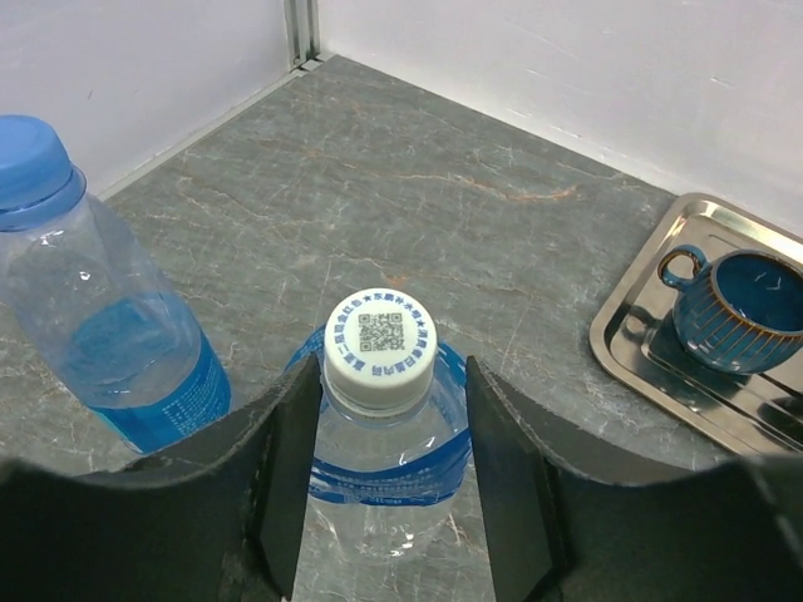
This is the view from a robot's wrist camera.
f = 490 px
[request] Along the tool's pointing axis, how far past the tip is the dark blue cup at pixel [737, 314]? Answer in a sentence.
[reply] Along the gripper's pointing direction, the dark blue cup at pixel [737, 314] lies ahead of the fingertips by 12.3 cm.
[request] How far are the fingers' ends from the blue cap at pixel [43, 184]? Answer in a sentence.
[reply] The distance separating the blue cap at pixel [43, 184] from the fingertips is 11.6 cm.
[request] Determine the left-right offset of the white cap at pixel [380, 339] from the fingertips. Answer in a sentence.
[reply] The horizontal offset in the image from the tool tip to the white cap at pixel [380, 339] is 0.3 cm to the left.
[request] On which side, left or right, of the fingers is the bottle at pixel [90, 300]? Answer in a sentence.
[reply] The lateral correction needed for the bottle at pixel [90, 300] is to the left.
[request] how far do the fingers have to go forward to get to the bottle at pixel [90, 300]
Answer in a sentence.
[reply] Projected onto the approach axis, the distance from the fingertips to the bottle at pixel [90, 300] comes to 3.1 cm.
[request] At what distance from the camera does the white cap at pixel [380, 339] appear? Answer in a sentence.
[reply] Looking through the camera, the white cap at pixel [380, 339] is about 13.2 cm away.
